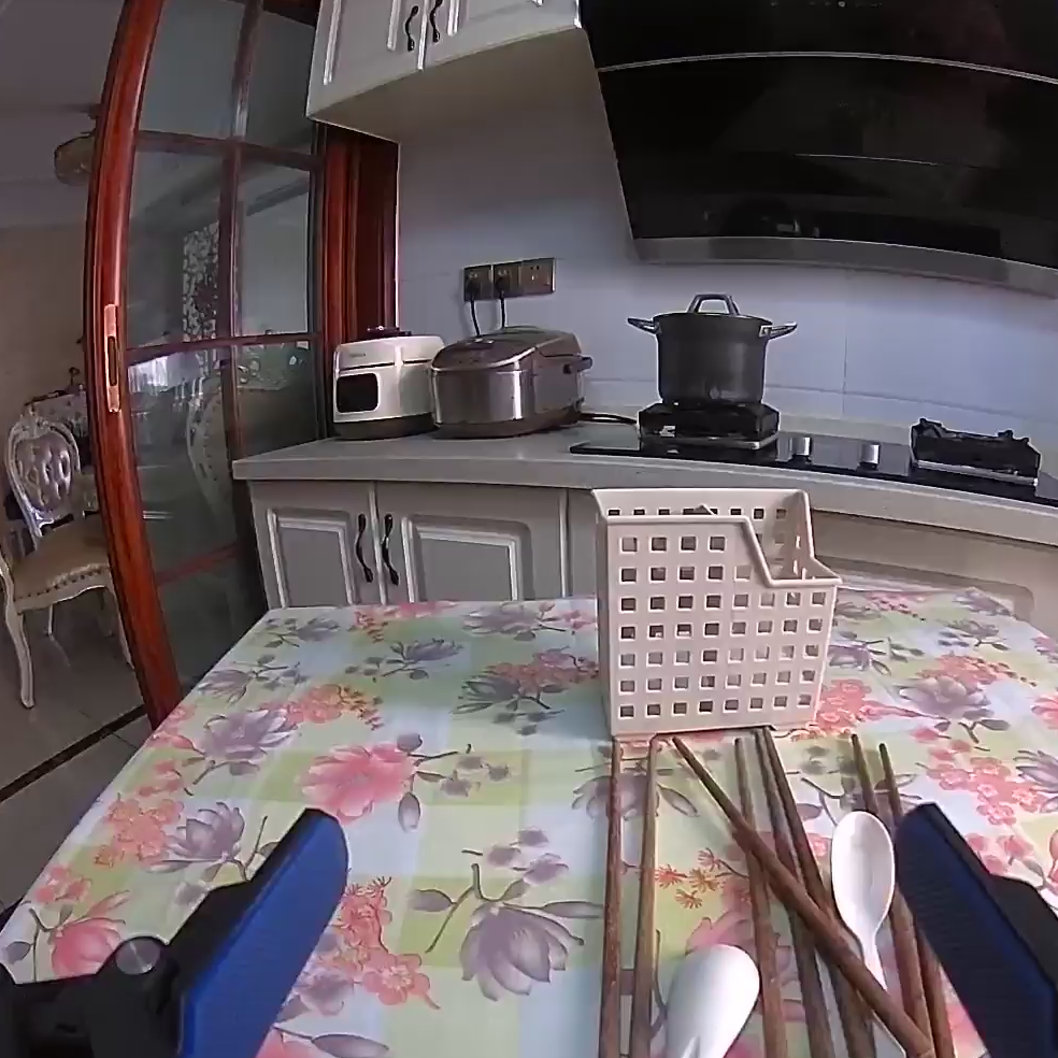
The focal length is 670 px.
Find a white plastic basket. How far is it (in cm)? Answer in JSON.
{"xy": [717, 594], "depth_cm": 38.8}
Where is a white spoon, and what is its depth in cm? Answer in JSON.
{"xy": [717, 982], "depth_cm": 23.5}
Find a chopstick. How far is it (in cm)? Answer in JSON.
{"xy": [848, 967], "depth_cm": 23.9}
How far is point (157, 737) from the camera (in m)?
0.404
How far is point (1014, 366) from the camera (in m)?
1.115
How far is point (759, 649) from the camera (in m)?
0.410
